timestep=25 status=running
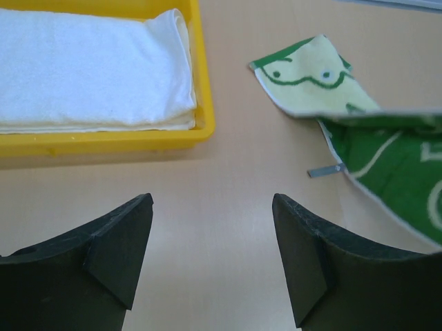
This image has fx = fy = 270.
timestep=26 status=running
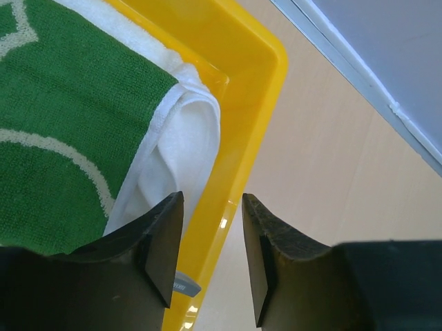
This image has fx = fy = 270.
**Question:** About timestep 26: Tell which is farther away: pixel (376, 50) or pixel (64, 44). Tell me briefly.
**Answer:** Pixel (376, 50) is the farther one.

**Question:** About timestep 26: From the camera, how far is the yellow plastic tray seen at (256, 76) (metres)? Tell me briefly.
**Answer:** Approximately 0.205 m.

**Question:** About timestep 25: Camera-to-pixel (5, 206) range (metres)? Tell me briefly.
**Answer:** 0.298 m.

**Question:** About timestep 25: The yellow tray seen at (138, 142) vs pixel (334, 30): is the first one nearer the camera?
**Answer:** yes

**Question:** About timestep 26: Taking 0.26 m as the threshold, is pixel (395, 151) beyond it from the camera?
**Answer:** yes

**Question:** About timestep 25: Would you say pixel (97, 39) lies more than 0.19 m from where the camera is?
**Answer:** yes

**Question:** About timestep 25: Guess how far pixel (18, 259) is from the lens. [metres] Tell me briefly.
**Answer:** That's 0.061 m.

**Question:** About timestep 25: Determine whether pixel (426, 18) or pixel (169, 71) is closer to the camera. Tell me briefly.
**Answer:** Pixel (169, 71) is in front.

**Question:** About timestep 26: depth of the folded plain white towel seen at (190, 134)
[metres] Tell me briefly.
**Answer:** Close to 0.186 m.

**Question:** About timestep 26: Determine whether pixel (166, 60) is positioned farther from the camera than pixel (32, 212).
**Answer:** yes

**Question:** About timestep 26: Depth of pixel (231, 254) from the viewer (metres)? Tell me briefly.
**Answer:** It's about 0.253 m away.

